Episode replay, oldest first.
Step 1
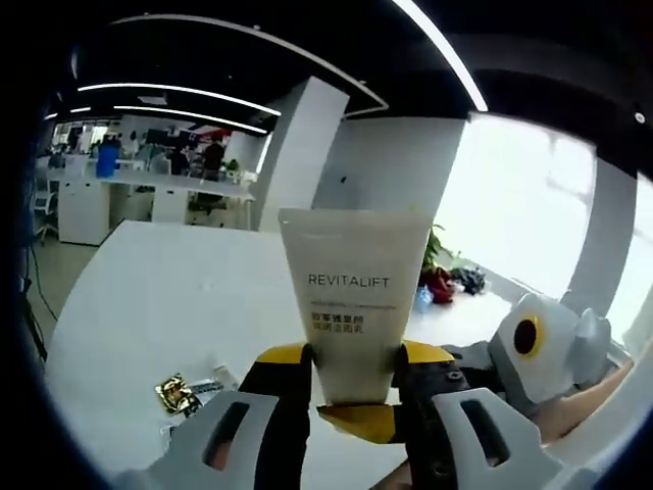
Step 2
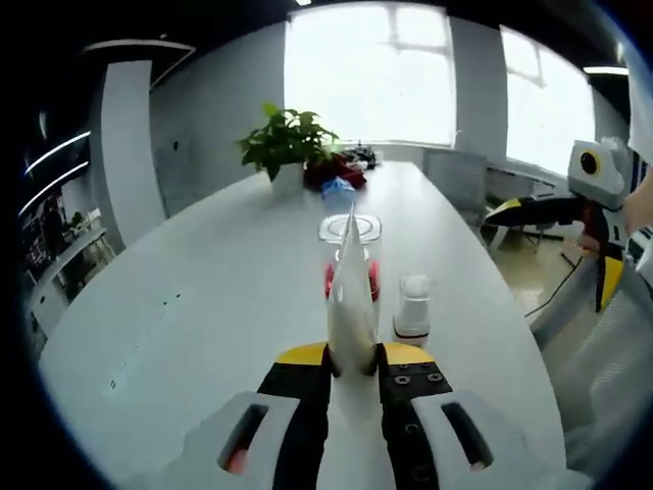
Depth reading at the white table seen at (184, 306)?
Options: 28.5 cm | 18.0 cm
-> 28.5 cm
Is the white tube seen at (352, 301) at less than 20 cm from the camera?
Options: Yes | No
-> Yes
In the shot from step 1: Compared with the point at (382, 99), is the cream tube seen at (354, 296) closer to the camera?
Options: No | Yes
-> Yes
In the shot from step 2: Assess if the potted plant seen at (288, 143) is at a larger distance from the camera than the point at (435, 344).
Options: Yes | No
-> Yes
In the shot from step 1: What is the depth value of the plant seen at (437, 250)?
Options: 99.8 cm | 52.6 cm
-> 99.8 cm
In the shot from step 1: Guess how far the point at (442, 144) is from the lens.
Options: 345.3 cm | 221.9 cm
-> 221.9 cm
